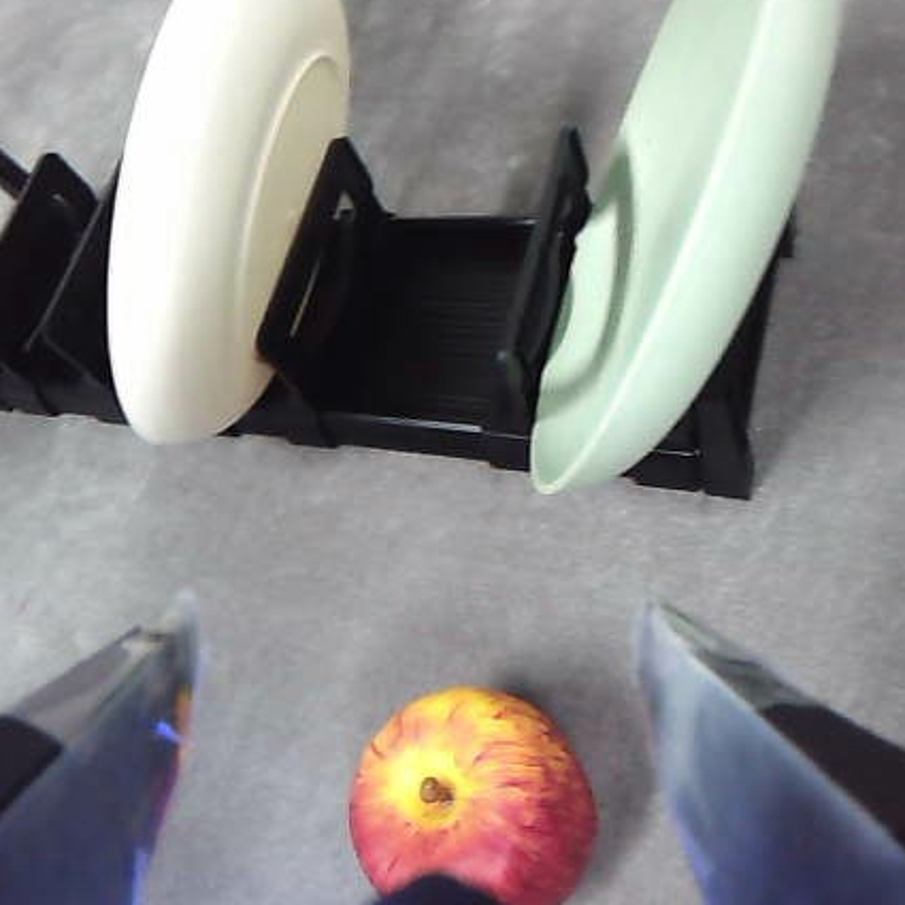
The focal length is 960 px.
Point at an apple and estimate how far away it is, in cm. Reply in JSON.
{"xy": [469, 803], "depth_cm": 27.1}
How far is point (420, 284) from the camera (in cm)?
44.1
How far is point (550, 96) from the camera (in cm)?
46.8
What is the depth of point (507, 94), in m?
0.480
